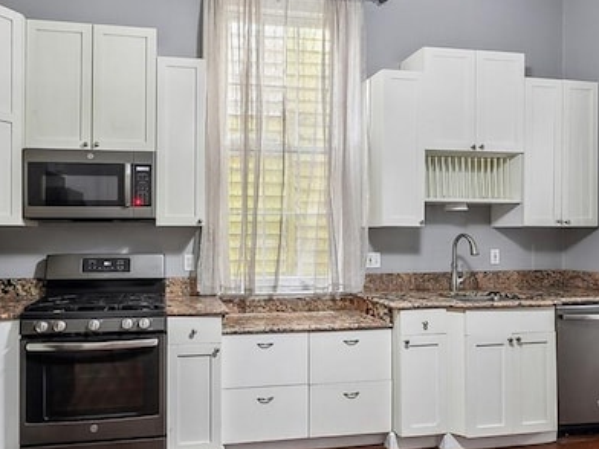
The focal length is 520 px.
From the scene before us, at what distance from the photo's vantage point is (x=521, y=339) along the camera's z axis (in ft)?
11.0

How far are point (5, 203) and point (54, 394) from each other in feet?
3.49

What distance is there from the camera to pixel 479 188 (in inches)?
158

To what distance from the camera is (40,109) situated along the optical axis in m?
2.83

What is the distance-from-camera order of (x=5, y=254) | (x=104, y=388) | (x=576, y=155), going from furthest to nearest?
1. (x=576, y=155)
2. (x=5, y=254)
3. (x=104, y=388)

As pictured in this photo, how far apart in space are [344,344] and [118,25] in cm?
248

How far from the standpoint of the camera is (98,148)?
2914mm

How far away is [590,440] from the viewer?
11.4 feet

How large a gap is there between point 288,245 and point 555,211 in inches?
75.4

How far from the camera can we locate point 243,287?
3370 millimetres

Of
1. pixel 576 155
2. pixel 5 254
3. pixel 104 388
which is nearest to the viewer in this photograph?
pixel 104 388

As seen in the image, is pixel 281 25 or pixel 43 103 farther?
pixel 281 25

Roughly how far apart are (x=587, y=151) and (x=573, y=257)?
2.62ft

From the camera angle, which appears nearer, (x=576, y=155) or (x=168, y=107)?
(x=168, y=107)

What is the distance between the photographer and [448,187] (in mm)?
3906

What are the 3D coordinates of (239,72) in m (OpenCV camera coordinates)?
(-0.40, -0.99, 3.38)

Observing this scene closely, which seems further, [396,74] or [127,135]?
[396,74]

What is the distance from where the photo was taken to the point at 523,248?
4205mm

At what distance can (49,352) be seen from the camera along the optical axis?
8.25 ft

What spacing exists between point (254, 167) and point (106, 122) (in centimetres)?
97

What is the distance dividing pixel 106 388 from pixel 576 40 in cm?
412

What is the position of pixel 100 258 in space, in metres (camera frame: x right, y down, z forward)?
(-1.25, 0.22, 3.16)

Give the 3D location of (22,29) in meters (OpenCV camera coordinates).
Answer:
(-1.55, -1.09, 2.77)
